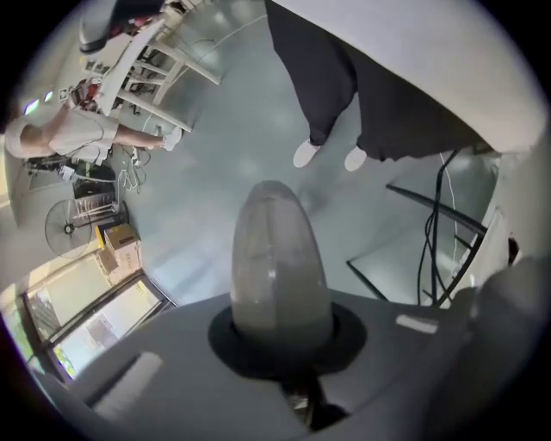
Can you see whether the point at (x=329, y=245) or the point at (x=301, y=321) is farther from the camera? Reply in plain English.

The point at (x=329, y=245), I'd say.

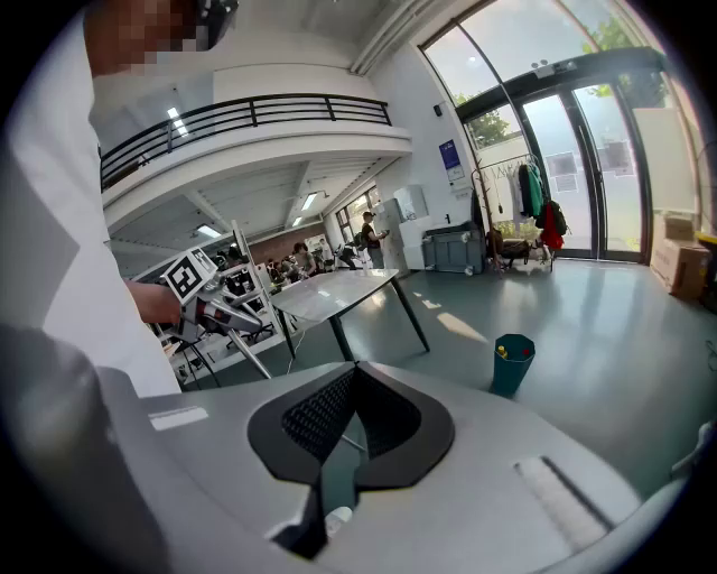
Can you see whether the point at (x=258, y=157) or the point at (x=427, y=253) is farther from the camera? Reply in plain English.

The point at (x=427, y=253), I'd say.

